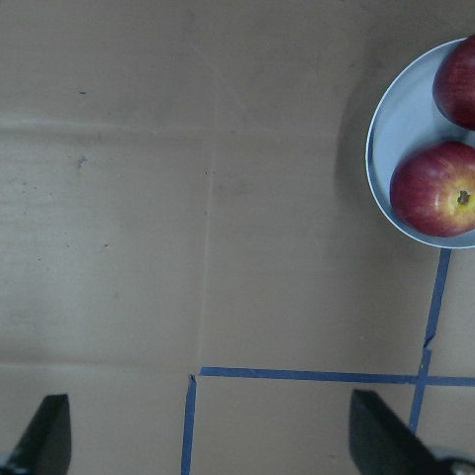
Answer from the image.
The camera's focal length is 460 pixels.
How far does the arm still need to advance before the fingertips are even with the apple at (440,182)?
21 cm
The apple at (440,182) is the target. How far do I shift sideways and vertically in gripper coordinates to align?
right 19 cm, then up 8 cm
